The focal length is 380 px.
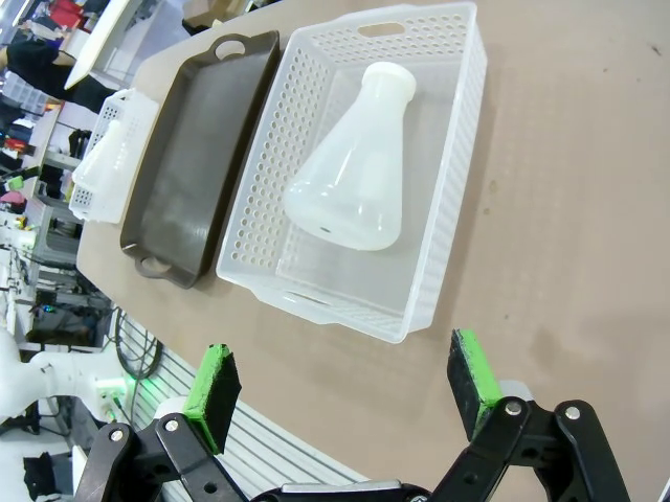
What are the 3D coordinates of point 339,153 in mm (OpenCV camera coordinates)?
(3, -90, 311)

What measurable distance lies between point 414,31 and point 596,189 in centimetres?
22.3

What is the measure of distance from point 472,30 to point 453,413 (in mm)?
318

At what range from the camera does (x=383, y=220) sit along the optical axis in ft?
1.00

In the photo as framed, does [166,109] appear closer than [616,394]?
No

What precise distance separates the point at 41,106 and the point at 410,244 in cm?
545.9

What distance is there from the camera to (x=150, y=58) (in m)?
0.84

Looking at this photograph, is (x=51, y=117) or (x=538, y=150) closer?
(x=538, y=150)

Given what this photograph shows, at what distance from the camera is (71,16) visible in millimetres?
3649

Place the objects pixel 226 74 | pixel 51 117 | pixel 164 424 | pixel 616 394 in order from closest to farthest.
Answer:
pixel 164 424, pixel 616 394, pixel 226 74, pixel 51 117

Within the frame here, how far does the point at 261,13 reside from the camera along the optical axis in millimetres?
566

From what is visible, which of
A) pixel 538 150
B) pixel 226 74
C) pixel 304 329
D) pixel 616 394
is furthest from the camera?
pixel 226 74

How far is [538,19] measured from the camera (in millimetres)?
292

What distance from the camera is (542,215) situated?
0.28 metres

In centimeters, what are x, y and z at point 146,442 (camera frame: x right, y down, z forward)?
(-5.5, 5.3, 9.1)

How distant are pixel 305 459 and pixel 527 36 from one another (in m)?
0.62

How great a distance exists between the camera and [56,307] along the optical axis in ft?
7.92

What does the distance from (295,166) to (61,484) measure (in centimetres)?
302.5

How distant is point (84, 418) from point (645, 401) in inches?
146.95

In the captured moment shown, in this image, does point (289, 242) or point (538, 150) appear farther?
point (289, 242)

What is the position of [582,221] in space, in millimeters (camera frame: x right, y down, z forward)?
(196, -31, 256)

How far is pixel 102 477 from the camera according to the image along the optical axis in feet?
0.23

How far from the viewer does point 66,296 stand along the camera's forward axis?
6.904 feet
